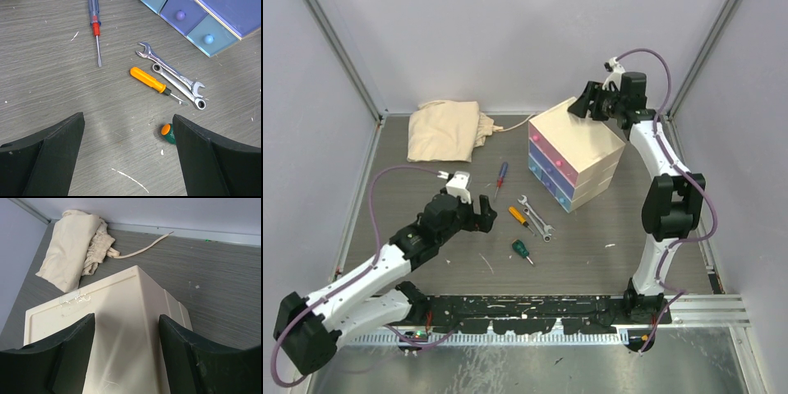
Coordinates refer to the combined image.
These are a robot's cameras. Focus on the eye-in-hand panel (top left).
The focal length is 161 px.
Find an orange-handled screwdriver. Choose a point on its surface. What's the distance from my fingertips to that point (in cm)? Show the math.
Where the fingertips would meet: at (128, 117), depth ~ 14.9 cm
Orange-handled screwdriver: at (149, 80), depth ~ 30.0 cm
Ahead = object depth - fingertip depth = 30.0 - 14.9 = 15.1 cm
Right of the fingertips ~ 3.7 cm
Down from the fingertips ~ -5.2 cm
Straight-line distance = sqrt(ahead**2 + right**2 + down**2) = sqrt(15.1**2 + 3.7**2 + (-5.2)**2) = 16.4 cm
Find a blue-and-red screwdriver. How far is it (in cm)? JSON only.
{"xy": [94, 24], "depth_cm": 29.3}
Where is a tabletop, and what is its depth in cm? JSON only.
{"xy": [130, 181], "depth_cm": 27.5}
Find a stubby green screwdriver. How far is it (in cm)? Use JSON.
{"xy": [168, 133], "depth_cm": 27.6}
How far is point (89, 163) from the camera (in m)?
0.264
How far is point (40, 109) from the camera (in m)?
0.260
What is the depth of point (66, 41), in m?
0.291
